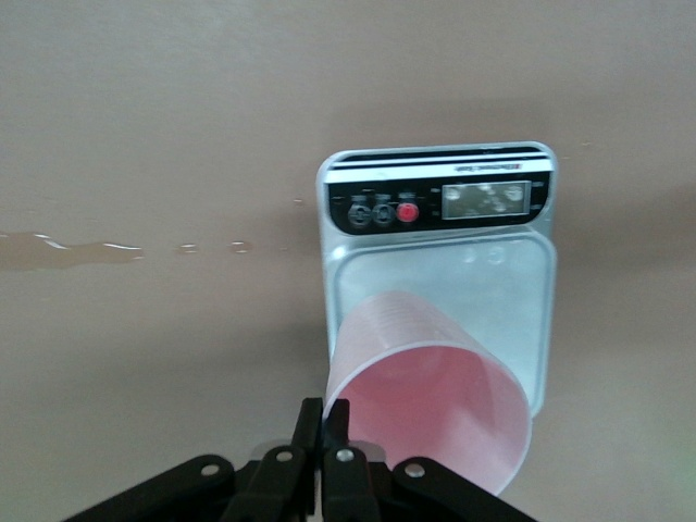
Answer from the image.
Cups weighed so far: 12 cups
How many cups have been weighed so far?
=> So far, 12 cups have been weighed.
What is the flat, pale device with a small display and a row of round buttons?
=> It looks like a small digital scale.
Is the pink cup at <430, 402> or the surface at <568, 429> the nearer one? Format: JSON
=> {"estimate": "pink cup at <430, 402>"}
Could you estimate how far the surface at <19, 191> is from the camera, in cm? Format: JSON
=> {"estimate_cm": 26}
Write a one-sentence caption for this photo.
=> A black gripper reaches toward a pink cup on a digital scale, with a little spilled liquid on the surface nearby.
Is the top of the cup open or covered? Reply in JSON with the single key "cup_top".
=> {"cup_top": "open"}
